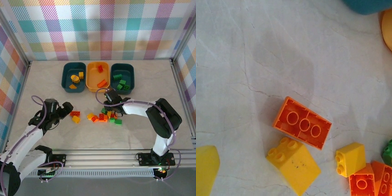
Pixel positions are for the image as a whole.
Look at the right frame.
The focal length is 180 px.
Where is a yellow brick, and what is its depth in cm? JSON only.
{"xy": [293, 164], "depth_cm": 16.1}
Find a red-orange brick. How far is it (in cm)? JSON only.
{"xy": [302, 123], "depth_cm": 18.4}
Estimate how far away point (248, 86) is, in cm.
17.1
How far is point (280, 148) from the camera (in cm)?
17.6
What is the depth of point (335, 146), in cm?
23.2
